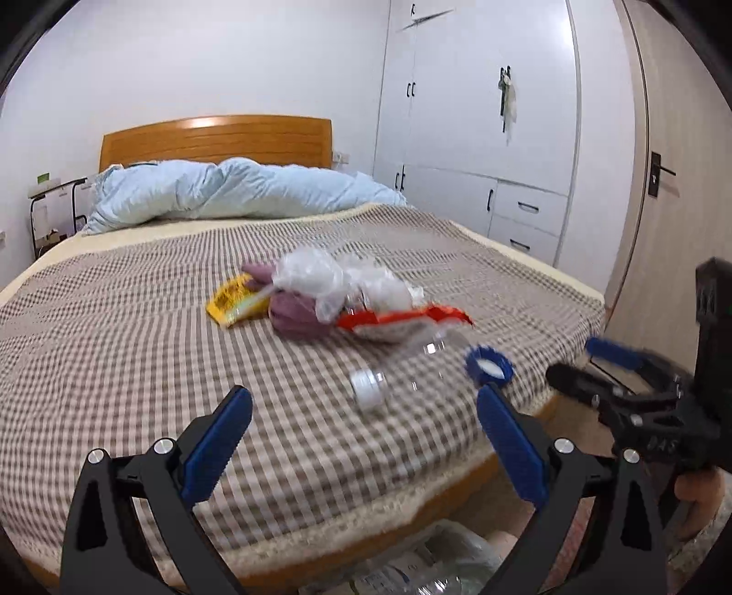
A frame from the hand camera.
The blue lid at (x=488, y=365) is how far from the camera in cm? Answer: 27.2 centimetres
how far away is the checked bedspread at (x=137, y=347) from the camera in this shot
[cm] Answer: 23.0 centimetres
Check whether the distance from the camera to the wooden headboard at (x=214, y=137) exceeds 400 centimetres. Answer: no
Tell me how far into the scene the red wrapper at (x=402, y=320) sits, measured from the camera. [cm] Answer: 27.5 centimetres
So how far away from us is the spot at pixel (x=150, y=136) in this picture in cm? Answer: 121.2 centimetres
